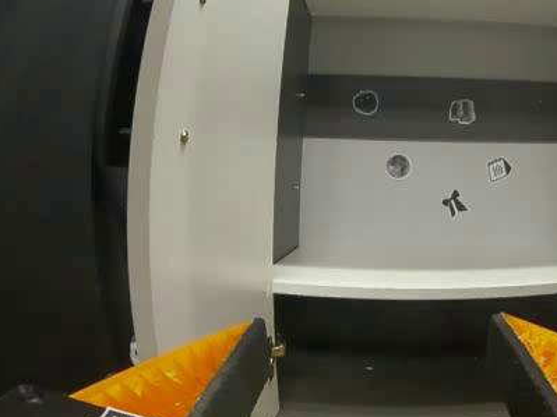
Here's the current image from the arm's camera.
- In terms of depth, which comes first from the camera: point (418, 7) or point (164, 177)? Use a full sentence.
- When point (418, 7) and point (164, 177) are compared by distance to the camera, the closer is point (164, 177).
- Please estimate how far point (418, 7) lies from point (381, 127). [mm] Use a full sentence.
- Point (418, 7) and point (381, 127) sit about 241 mm from each other.
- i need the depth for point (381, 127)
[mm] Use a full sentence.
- In this image, the depth of point (381, 127) is roughly 730 mm.
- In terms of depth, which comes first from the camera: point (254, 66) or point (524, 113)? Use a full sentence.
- Between point (254, 66) and point (524, 113), the one that comes first in depth is point (254, 66).
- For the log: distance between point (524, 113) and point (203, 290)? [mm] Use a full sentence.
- Point (203, 290) lies at a distance from point (524, 113) of about 644 mm.
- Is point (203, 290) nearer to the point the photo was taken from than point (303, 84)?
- yes
